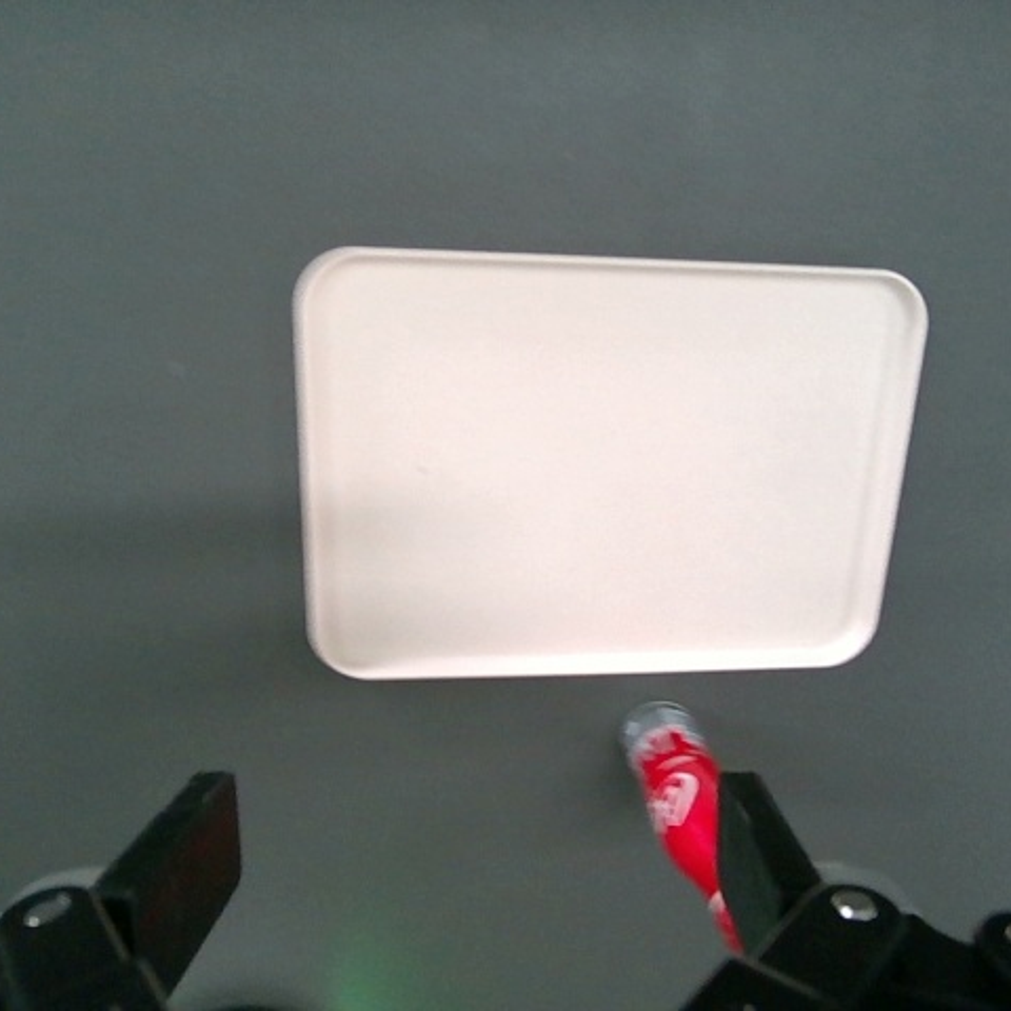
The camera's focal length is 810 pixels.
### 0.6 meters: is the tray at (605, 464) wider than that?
No.

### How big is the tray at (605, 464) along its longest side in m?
0.388

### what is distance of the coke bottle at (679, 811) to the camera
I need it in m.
0.465

